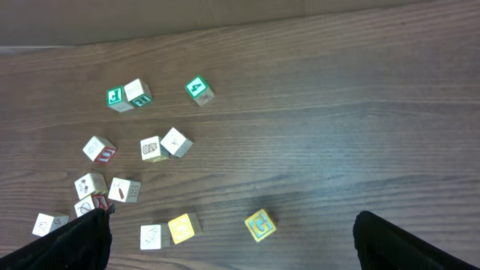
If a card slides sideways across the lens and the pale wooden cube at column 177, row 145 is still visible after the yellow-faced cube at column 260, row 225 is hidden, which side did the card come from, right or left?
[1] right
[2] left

[1]

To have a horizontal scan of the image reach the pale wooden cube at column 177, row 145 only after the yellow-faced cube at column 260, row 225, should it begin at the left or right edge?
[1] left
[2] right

[2]

